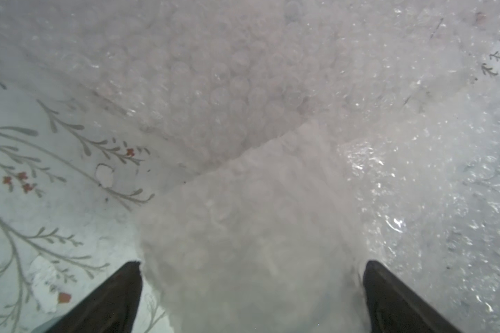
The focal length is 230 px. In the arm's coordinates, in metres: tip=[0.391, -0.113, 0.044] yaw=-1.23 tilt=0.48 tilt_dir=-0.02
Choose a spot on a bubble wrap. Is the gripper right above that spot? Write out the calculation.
Bubble wrap: at (452, 194)
Where the gripper would land: (249, 236)
Offset right in the picture: about 0.131 m
Offset up in the picture: about 0.016 m
Picture right, in the arm's axes = (cos(yaw), sin(yaw)) = (cos(-1.23), sin(-1.23)) = (0.334, -0.942)
Picture up, in the arm's axes = (-sin(yaw), cos(yaw)) = (0.942, 0.334)
Move = offset right * picture right + offset up * picture up = 0.131 * (0.334, -0.942) + 0.016 * (0.942, 0.334) = (0.059, -0.118) m
Goal = tip + move = (0.391, -0.113) + (0.059, -0.118) = (0.450, -0.231) m
Length of the move = sqrt(0.059^2 + (-0.118)^2) = 0.132 m
Lined up (within 0.02 m)? 0.132 >= 0.02, so no
